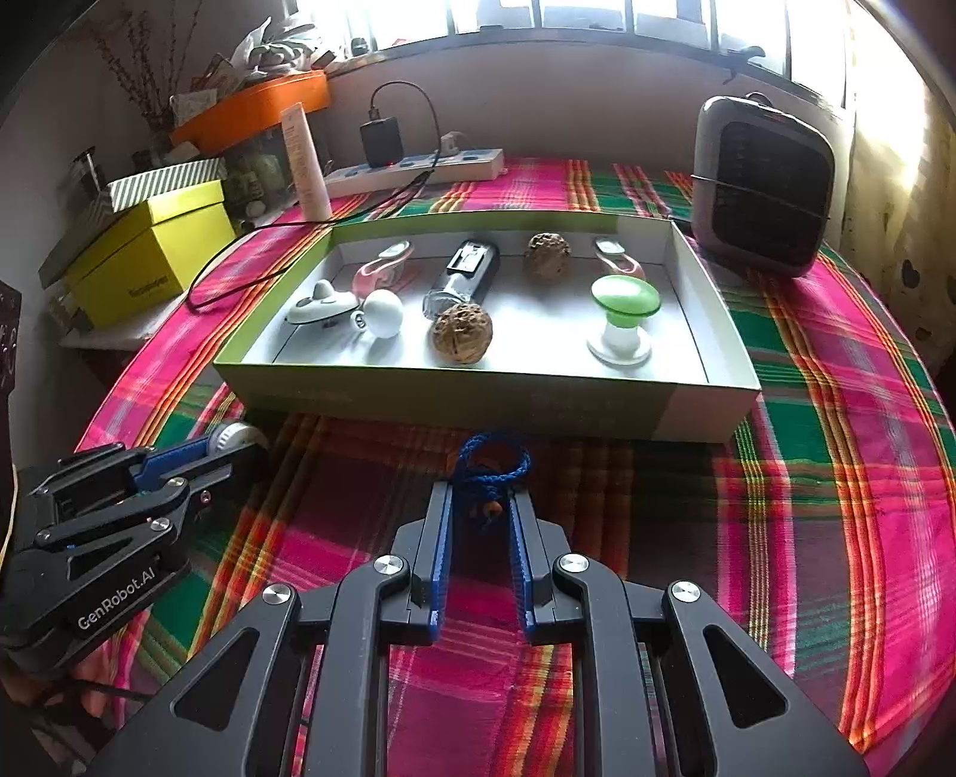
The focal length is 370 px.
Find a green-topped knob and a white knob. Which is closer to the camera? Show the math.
Green-topped knob: pixel (624, 299), depth ≈ 14.7 cm
White knob: pixel (383, 311), depth ≈ 18.0 cm
Compare the depths: 14.7 < 18.0
Closer: green-topped knob
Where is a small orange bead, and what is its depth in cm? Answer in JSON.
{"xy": [492, 509], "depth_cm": 11.7}
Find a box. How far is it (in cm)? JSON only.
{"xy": [478, 401], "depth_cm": 13.2}
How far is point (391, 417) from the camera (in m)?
0.151
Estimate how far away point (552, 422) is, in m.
0.135
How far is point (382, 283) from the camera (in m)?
0.213
